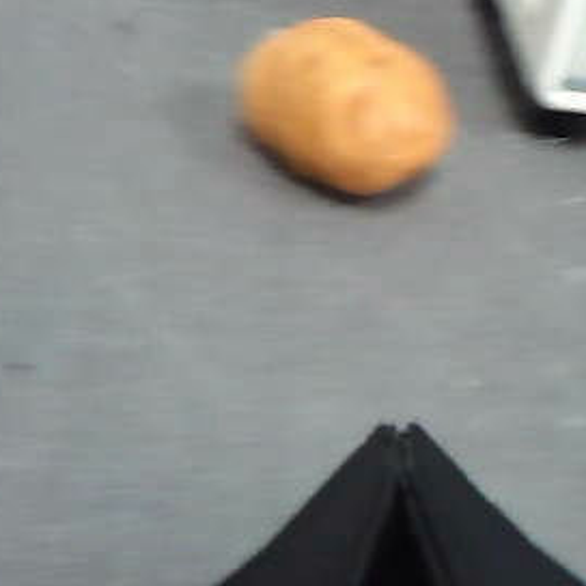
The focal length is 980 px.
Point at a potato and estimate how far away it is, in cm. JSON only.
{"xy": [341, 98], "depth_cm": 35.6}
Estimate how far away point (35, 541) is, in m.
0.238
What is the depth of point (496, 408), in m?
0.302
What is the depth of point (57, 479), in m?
0.253
